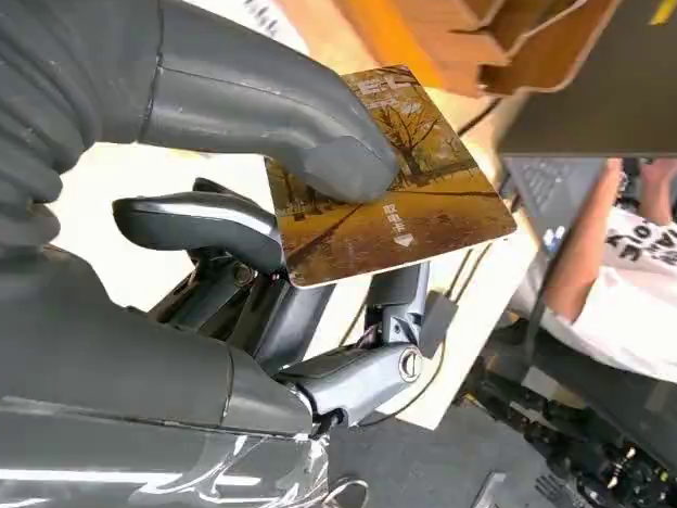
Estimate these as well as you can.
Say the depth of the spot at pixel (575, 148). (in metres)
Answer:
0.398m
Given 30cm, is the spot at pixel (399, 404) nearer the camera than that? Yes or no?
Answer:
no
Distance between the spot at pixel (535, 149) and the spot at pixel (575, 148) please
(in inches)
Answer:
1.9in
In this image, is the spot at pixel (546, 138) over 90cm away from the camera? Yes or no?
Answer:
no
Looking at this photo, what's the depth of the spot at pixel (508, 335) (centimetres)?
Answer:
97.6cm
